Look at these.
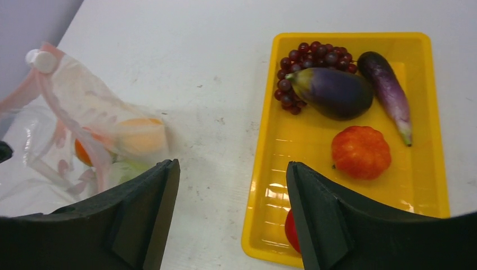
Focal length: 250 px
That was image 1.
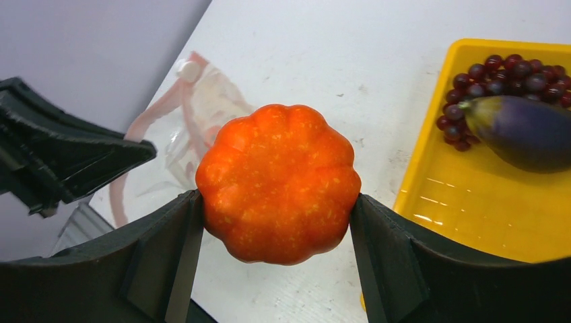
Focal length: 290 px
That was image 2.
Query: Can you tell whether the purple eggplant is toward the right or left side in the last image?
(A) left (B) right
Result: B
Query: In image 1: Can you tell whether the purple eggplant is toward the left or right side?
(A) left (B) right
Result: B
